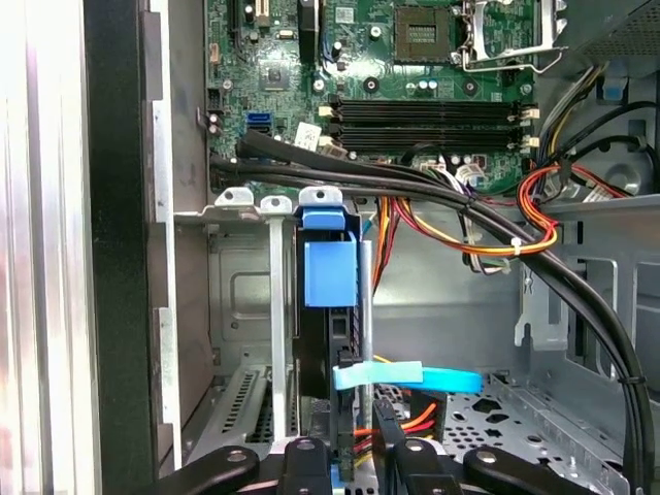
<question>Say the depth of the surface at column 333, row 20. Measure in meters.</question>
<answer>Maybe 0.299 meters.</answer>
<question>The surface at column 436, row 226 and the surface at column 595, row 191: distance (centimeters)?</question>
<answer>Approximately 11.0 centimeters.</answer>
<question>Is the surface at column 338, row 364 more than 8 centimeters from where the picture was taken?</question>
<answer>Yes</answer>
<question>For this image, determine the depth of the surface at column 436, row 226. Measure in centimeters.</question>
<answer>Approximately 32.5 centimeters.</answer>
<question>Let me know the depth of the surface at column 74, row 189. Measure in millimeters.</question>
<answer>Roughly 312 millimeters.</answer>
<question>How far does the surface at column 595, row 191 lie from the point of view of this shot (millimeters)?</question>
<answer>Around 274 millimeters.</answer>
